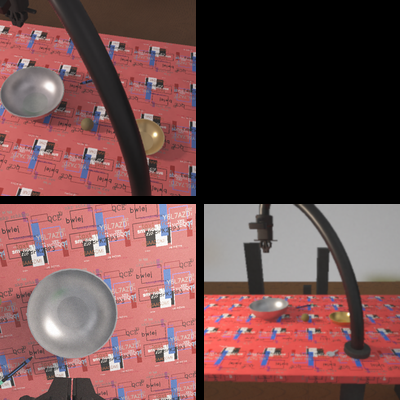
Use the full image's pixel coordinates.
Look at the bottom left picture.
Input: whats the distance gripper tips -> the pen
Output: 37.0 cm.
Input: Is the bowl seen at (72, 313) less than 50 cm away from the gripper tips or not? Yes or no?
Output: Yes.
